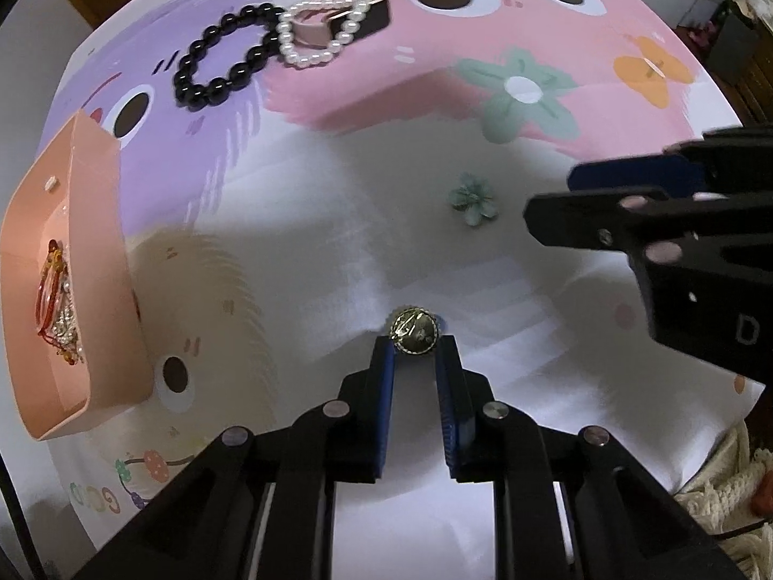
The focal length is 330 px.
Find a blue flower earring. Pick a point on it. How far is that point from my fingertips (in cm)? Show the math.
Where the fingertips would meet: pixel (407, 350), depth: about 13.1 cm
Blue flower earring: pixel (474, 196), depth: about 14.0 cm
Forward = object depth - fingertip depth = 14.0 - 13.1 = 0.9 cm
Right of the fingertips: about 2.9 cm
Down from the fingertips: about -6.4 cm
Distance = sqrt(forward^2 + right^2 + down^2) = sqrt(0.9^2 + 2.9^2 + (-6.4)^2) = 7.1 cm
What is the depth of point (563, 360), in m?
0.125
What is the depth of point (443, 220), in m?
0.138
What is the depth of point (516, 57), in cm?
16.0
